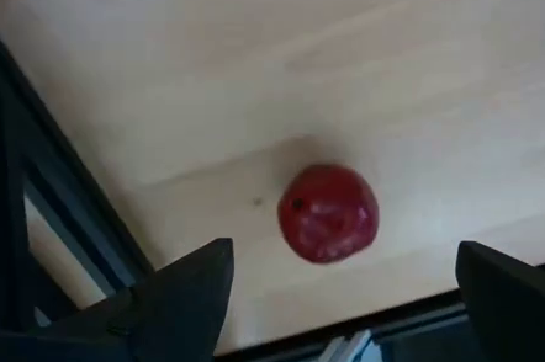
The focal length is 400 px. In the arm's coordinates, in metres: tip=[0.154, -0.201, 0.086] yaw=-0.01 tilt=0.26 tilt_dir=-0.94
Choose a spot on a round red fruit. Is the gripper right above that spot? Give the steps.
Round red fruit: pixel (328, 213)
Spot straight below the gripper: (295, 120)
Offset right in the picture ≈ 0.008 m
Offset up in the picture ≈ -0.028 m
Picture right, in the arm's axes = (cos(yaw), sin(yaw)) = (cos(-0.01), sin(-0.01)) = (1.000, -0.010)
Picture up, in the arm's axes = (-sin(yaw), cos(yaw)) = (0.010, 1.000)
Move = offset right · picture right + offset up · picture up = 0.008 · (1.000, -0.010) + (-0.028) · (0.010, 1.000) = (0.008, -0.028) m
Goal = tip + move = (0.154, -0.201) + (0.008, -0.028) = (0.162, -0.229) m
Length of the move = √(0.008² + (-0.028)²) = 0.029 m
Lined up (within 0.02 m)? 0.029 ≥ 0.02, so no
